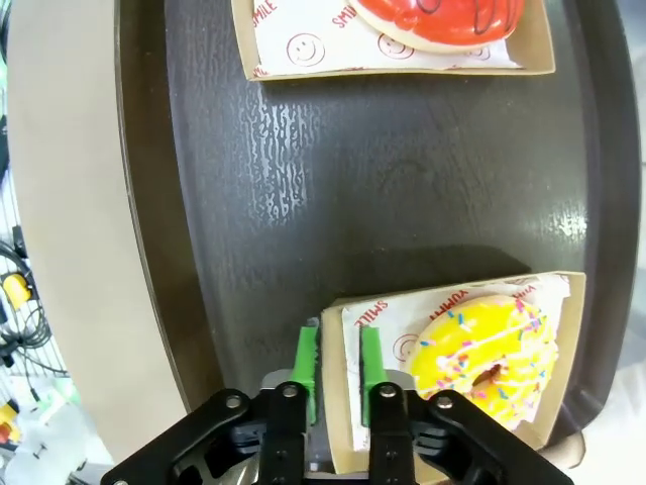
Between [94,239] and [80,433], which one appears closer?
[94,239]

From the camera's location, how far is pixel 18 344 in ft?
1.758

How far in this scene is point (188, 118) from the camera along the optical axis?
346mm

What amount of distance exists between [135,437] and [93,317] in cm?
20.2

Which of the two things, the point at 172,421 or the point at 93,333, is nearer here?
the point at 93,333

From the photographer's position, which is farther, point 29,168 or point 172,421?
point 172,421

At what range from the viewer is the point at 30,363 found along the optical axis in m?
0.565

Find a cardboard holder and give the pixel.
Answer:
[344,412]

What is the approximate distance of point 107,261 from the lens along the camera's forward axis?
0.391 m

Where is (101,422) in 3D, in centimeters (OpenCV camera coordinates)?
(-34.3, 26.6, 44.9)

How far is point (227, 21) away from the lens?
323 mm

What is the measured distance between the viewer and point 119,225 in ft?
1.254

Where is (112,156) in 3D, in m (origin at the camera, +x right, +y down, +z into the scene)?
(-0.242, -0.108, 0.363)

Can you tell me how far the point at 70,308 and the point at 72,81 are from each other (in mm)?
292

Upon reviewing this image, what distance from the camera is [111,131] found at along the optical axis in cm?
35.6

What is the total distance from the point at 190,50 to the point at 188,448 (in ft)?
1.239

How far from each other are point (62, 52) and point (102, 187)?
0.192 metres

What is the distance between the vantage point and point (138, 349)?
421 mm
